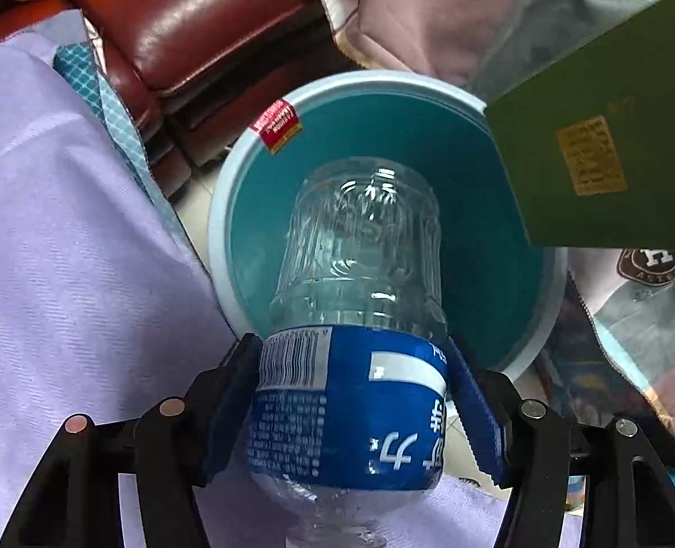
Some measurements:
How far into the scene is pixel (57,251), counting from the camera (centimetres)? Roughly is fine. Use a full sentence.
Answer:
Measured from the camera, pixel (57,251) is 12 centimetres away.
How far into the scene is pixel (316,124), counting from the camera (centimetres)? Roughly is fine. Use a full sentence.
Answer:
Measured from the camera, pixel (316,124) is 23 centimetres away.
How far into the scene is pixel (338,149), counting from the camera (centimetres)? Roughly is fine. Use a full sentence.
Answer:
Measured from the camera, pixel (338,149) is 26 centimetres away.
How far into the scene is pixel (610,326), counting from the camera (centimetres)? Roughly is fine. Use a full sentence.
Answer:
Measured from the camera, pixel (610,326) is 25 centimetres away.
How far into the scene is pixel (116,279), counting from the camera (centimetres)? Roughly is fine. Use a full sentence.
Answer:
Measured from the camera, pixel (116,279) is 12 centimetres away.
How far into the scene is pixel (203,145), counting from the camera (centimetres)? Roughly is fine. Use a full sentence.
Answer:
Measured from the camera, pixel (203,145) is 49 centimetres away.
